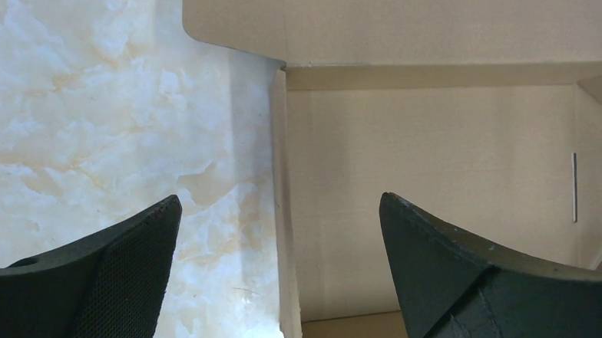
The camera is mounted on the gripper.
What is the depth gap between the gripper fingertips and the box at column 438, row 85, along the approach direction only?
[A] 13.0 cm
[B] 26.0 cm

A

Looking at the image, is the box situated on the gripper's left or right?
[A] left
[B] right

B

